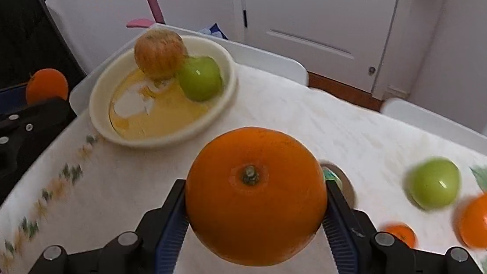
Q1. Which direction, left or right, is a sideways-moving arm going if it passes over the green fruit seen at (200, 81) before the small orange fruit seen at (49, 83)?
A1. left

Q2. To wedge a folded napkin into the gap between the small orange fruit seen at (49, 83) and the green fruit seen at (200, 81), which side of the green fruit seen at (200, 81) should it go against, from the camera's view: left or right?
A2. left

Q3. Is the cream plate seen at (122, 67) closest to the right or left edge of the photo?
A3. left

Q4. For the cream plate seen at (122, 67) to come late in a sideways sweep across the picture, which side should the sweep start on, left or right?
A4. right

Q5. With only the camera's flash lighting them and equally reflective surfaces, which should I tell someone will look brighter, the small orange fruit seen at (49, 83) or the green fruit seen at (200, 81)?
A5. the small orange fruit

